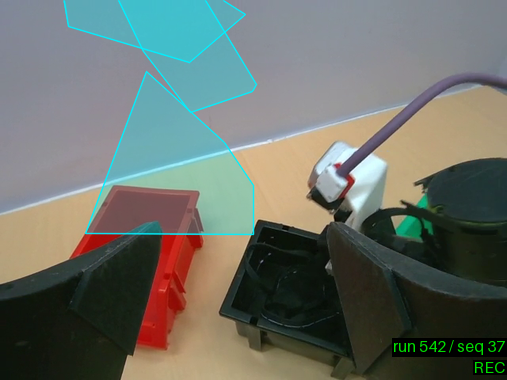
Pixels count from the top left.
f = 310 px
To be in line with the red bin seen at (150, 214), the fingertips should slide 13.9 cm left.
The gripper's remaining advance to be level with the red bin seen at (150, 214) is 16.8 cm.
